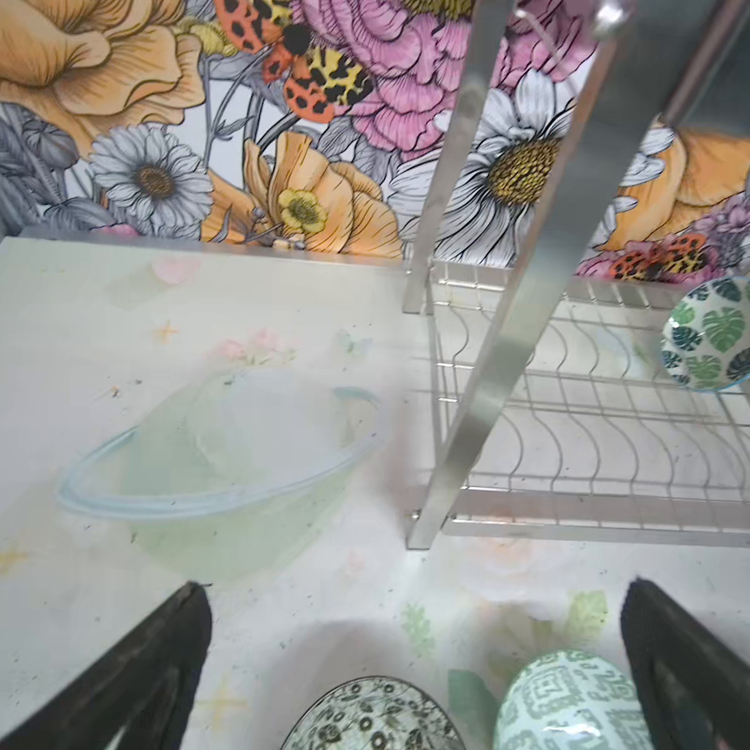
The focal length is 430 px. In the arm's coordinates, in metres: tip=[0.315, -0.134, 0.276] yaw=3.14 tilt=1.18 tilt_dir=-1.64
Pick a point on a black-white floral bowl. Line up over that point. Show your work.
Black-white floral bowl: at (373, 722)
Where the gripper would land: (355, 706)
Error right in the image ≈ 0.013 m
Error up in the image ≈ -0.007 m
Image right, in the arm's axes = (cos(yaw), sin(yaw)) = (cos(3.14), sin(3.14)) = (-1.000, 0.002)
Image up, in the arm's axes = (-sin(yaw), cos(yaw)) = (-0.002, -1.000)
Move = error right × image right + error up × image up = 0.013 × (-1.000, 0.002) + (-0.007) × (-0.002, -1.000) = (-0.013, 0.007) m
Target = tip + move = (0.315, -0.134) + (-0.013, 0.007) = (0.302, -0.127) m
Distance to move = √((-0.013)² + 0.007²) = 0.015 m
Lined up already (within 0.02 m)? 0.015 < 0.02, so yes
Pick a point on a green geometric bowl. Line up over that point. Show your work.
Green geometric bowl: at (570, 704)
Where the gripper would land: (355, 706)
Error right in the image ≈ 0.152 m
Error up in the image ≈ 0.002 m
Image right, in the arm's axes = (cos(yaw), sin(yaw)) = (cos(3.14), sin(3.14)) = (-1.000, 0.002)
Image up, in the arm's axes = (-sin(yaw), cos(yaw)) = (-0.002, -1.000)
Move = error right × image right + error up × image up = 0.152 × (-1.000, 0.002) + 0.002 × (-0.002, -1.000) = (-0.152, -0.002) m
Target = tip + move = (0.315, -0.134) + (-0.152, -0.002) = (0.163, -0.136) m
Distance to move = √((-0.152)² + (-0.002)²) = 0.152 m
Lined up already (within 0.02 m)? 0.152 ≥ 0.02, so no
